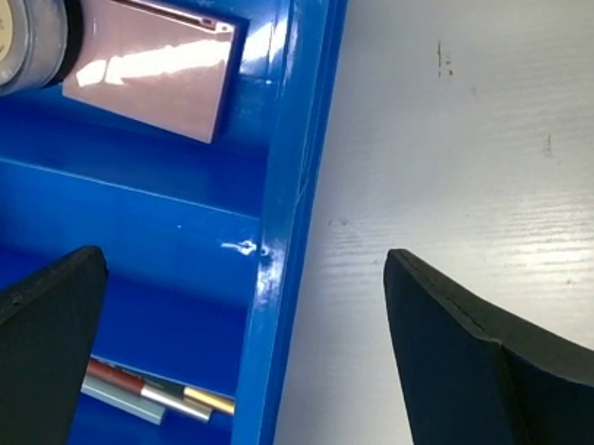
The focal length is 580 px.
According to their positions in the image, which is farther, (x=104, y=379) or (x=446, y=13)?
(x=104, y=379)

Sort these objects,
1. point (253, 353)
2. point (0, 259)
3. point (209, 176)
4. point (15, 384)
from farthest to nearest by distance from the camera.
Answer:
point (0, 259), point (209, 176), point (253, 353), point (15, 384)

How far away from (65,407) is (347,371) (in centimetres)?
19.3

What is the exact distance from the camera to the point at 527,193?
9.49 inches

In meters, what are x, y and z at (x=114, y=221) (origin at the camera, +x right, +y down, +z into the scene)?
(-0.091, 0.000, 0.284)

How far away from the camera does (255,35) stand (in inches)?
9.10

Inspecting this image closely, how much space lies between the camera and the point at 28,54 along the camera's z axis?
0.711 ft

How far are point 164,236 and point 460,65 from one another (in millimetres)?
156

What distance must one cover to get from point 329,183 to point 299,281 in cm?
5.2

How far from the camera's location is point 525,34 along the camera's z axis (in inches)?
8.50

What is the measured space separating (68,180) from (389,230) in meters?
0.158

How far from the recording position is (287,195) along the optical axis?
0.572 ft

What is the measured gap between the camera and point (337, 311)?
0.283 meters

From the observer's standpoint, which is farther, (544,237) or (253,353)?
(544,237)

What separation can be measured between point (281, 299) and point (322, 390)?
13.1 cm

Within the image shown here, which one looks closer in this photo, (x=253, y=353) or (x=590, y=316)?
(x=253, y=353)

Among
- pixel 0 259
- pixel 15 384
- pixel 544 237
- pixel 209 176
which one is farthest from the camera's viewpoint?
pixel 0 259

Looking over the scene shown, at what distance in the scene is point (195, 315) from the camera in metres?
0.281

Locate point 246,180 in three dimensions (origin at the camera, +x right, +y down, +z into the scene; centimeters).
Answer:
(-2.0, -1.7, 22.6)

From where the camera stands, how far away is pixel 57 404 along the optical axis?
0.119 metres

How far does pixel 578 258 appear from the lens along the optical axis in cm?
24.8

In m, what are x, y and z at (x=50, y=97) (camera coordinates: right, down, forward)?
(-0.116, -0.059, 0.260)

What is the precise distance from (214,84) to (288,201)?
0.081 meters
